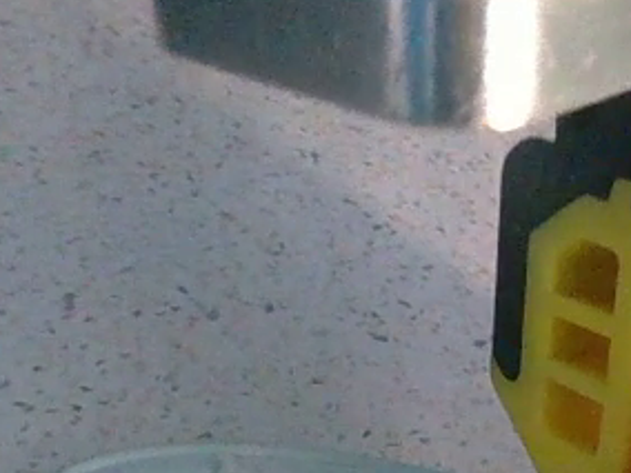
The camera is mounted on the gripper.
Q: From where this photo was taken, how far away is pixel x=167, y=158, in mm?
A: 329 mm
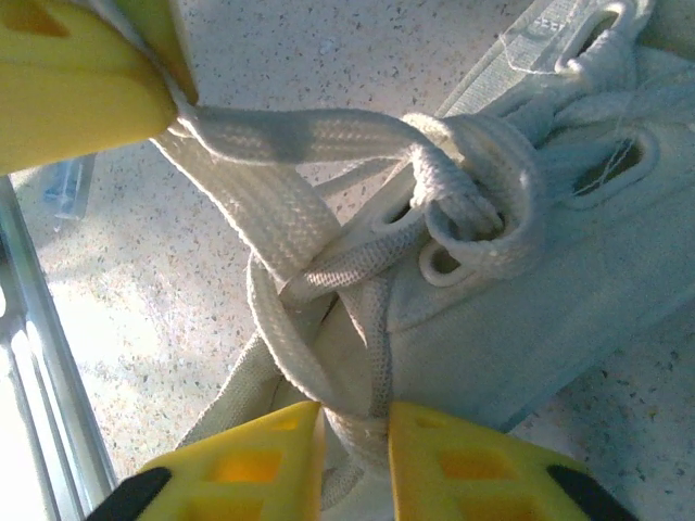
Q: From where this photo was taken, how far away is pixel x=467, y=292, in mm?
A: 92 mm
